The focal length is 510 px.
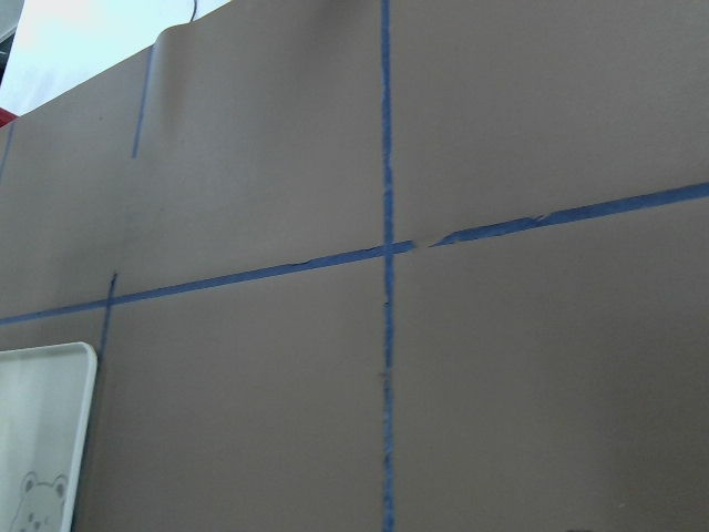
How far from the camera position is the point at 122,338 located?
619mm

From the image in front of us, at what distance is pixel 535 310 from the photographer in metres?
0.376

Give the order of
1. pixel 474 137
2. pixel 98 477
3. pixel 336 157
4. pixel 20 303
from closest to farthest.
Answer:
pixel 474 137 → pixel 336 157 → pixel 98 477 → pixel 20 303

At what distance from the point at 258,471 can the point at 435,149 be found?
1.089ft

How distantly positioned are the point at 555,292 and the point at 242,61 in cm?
48.4

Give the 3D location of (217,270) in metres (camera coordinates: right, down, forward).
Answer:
(-0.152, 0.007, 0.564)

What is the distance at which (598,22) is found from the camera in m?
0.411

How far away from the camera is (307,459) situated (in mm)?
441

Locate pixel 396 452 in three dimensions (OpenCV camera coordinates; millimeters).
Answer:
(31, 148, 402)

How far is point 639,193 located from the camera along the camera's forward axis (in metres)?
0.361

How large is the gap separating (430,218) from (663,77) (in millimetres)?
200

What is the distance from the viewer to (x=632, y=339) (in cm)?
33.9

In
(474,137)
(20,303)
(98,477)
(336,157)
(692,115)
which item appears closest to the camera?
(692,115)

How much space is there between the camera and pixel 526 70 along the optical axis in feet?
1.421

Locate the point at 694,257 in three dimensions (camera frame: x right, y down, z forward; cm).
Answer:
(22.0, -0.4, 33.3)

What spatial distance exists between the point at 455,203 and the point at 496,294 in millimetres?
88

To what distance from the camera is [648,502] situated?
311mm

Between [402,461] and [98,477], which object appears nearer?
[402,461]

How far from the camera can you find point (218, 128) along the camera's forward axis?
0.633 m

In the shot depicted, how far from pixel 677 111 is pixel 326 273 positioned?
307mm

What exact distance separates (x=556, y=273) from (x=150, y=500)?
453 mm

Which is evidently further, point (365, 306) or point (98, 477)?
point (98, 477)

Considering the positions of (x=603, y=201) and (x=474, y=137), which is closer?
(x=603, y=201)
